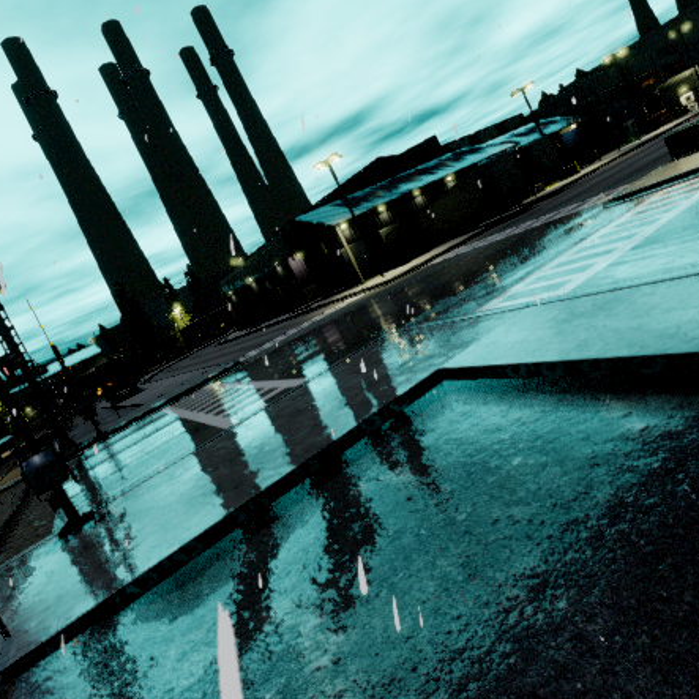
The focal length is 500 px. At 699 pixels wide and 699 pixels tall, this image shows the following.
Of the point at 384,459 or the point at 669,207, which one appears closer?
the point at 384,459

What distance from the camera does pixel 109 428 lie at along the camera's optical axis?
26.7m

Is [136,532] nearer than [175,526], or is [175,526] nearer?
[175,526]

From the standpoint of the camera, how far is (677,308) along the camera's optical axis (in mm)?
6529

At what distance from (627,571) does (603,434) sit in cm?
202

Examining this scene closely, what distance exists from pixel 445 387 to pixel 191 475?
5134 mm

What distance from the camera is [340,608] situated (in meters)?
4.88

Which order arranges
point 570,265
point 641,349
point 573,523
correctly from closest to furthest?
point 573,523
point 641,349
point 570,265

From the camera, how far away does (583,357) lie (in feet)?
21.2

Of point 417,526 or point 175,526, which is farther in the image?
point 175,526

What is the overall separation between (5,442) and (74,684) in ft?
157

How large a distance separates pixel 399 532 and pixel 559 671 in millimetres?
2383

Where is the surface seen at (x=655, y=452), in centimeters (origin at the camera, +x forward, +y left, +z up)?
(489, -283, -94)

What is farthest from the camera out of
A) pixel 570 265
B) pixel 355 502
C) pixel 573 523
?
pixel 570 265

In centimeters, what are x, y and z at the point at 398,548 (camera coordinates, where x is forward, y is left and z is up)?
(534, -49, -201)

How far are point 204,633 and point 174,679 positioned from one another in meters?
0.58

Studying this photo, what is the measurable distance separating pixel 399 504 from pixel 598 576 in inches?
102

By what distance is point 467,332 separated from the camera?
10.4 meters

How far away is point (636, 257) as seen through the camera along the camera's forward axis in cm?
1081

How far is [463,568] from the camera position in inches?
182

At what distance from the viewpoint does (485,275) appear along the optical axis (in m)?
18.1

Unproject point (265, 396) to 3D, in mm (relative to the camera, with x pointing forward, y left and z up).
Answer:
(15674, 2613, -1432)

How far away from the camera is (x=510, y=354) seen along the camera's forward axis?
25.8 ft
